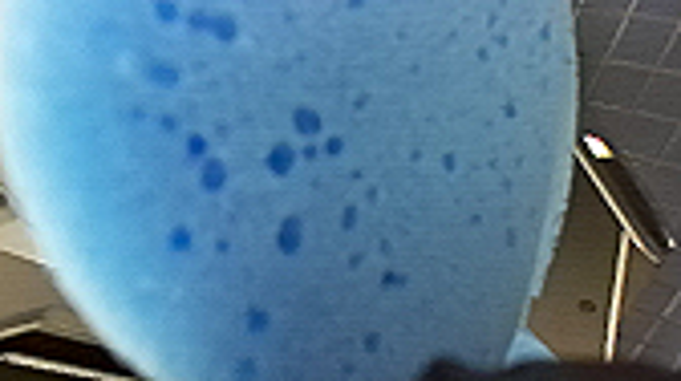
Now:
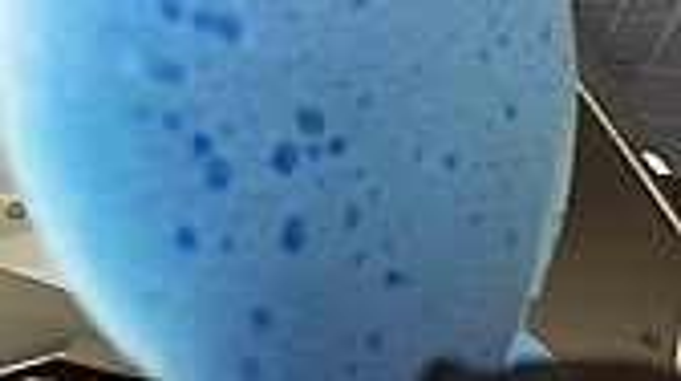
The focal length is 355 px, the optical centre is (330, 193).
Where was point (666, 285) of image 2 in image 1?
[600, 256]
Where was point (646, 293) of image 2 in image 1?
[583, 264]
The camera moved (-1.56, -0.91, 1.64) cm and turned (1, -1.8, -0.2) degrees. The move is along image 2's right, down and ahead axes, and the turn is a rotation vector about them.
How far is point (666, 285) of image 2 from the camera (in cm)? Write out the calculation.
Same point in image 1: (600, 256)
Lens distortion: small
With the camera's turn undone = (600, 256) rotated by (-1, 1.8, 0.2) degrees = (619, 265)
Parallax in x = 619 − 666 = -47 px
Pixels from centre = 619 − 330 = 289 px
Depth = (focal length × move right − pixels from centre × move ahead) ÷ parallax = (355 × (-1.56) − 289 × 1.64) ÷ (-47) = (-553.8 − 473.96) ÷ (-47) = -1027.76 ÷ (-47) = 21.9 cm
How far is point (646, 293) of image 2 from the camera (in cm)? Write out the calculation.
Same point in image 1: (583, 264)
Lens distortion: small
With the camera's turn undone = (583, 264) rotated by (-1, 1.8, 0.2) degrees = (601, 273)
Parallax in x = 601 − 646 = -45 px
Pixels from centre = 601 − 330 = 271 px
Depth = (focal length × move right − pixels from centre × move ahead) ÷ parallax = (355 × (-1.56) − 271 × 1.64) ÷ (-45) = (-553.8 − 444.44) ÷ (-45) = -998.24 ÷ (-45) = 22.2 cm
